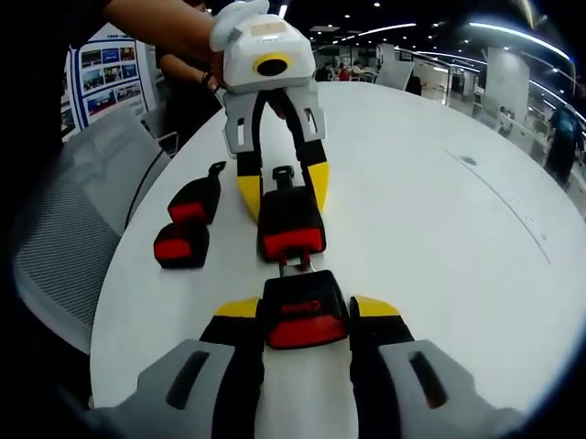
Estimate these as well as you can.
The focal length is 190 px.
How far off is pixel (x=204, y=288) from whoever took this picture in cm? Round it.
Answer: approximately 14 centimeters
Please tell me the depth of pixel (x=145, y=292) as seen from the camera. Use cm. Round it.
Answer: approximately 14 centimeters
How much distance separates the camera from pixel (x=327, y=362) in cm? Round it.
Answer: approximately 10 centimeters
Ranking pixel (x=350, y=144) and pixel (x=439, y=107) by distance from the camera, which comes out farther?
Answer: pixel (x=439, y=107)
